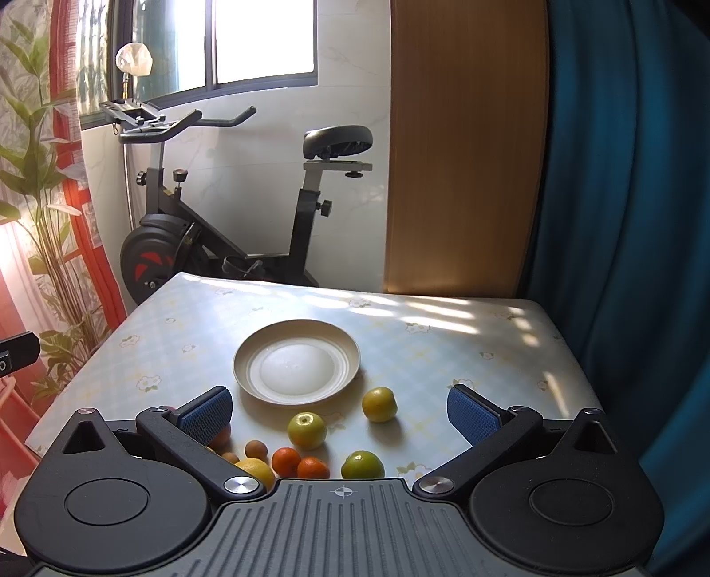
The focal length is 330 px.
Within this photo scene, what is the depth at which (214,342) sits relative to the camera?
1.895ft

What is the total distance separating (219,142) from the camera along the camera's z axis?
1165mm

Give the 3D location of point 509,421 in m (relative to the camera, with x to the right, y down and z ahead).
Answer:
(0.046, 0.031, 0.080)

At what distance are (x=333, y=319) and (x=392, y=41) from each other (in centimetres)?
55.5

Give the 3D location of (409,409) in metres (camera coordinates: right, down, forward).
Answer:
(0.096, 0.139, 0.451)

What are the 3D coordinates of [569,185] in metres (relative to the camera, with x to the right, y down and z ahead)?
(0.460, -0.254, 0.519)

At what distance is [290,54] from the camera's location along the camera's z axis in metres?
1.066

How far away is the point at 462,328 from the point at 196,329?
514 mm

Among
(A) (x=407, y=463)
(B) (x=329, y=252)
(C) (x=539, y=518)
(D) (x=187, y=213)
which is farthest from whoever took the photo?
(B) (x=329, y=252)

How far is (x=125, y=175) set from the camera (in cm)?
120.0

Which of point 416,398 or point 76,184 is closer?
point 416,398

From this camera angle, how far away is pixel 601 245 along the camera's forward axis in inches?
18.87

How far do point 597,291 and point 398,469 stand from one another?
1.663 ft

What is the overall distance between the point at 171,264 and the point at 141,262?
159 millimetres

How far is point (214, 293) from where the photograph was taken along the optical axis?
72.7 centimetres

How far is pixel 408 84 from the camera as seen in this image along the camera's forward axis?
0.499 meters

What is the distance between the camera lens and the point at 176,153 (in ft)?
3.924

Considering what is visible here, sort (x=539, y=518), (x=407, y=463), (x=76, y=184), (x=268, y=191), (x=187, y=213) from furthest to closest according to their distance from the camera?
(x=268, y=191) > (x=187, y=213) > (x=76, y=184) > (x=407, y=463) > (x=539, y=518)

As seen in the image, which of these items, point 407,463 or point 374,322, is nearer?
point 407,463

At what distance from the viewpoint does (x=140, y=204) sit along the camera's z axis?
128.7cm

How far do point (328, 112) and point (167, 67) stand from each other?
874 millimetres

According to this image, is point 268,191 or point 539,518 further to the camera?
point 268,191

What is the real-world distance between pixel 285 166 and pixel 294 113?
8.55 inches
